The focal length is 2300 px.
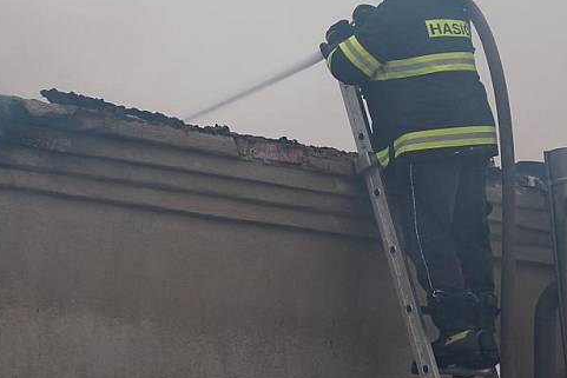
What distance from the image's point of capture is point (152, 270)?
26.7 feet

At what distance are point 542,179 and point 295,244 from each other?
2322 mm

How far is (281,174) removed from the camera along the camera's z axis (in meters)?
8.82

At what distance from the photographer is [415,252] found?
879 centimetres

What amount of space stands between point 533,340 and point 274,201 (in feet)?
7.24

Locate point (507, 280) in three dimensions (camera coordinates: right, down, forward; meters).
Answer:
(0.81, 0.33, 8.33)

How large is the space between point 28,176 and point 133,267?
2.03 ft

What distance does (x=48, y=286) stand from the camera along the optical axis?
7.69 meters

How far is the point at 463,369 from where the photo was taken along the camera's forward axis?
340 inches

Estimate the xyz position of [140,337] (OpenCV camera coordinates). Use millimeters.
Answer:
(-496, 516, 8024)

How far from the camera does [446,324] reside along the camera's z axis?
28.1ft

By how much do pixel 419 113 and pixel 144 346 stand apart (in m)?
1.52

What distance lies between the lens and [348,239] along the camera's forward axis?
9.29 m

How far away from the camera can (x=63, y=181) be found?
25.5 ft

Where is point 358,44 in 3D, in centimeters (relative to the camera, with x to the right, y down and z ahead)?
(29, -56, 882)

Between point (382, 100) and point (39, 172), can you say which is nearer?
point (39, 172)

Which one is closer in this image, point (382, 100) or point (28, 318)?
point (28, 318)

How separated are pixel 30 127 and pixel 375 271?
224 cm

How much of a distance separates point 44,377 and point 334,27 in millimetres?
2307

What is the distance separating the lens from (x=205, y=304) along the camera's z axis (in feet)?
27.5
